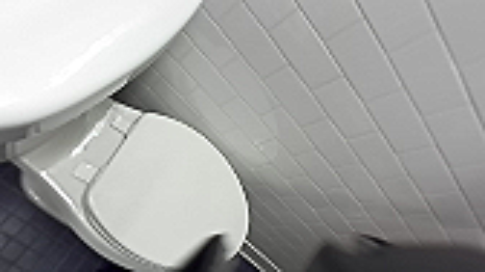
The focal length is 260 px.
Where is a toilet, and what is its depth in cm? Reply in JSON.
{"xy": [128, 175], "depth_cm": 61.8}
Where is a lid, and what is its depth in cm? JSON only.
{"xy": [165, 201], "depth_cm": 65.5}
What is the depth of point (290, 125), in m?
0.632
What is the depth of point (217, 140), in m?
0.773
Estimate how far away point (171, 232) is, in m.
0.637
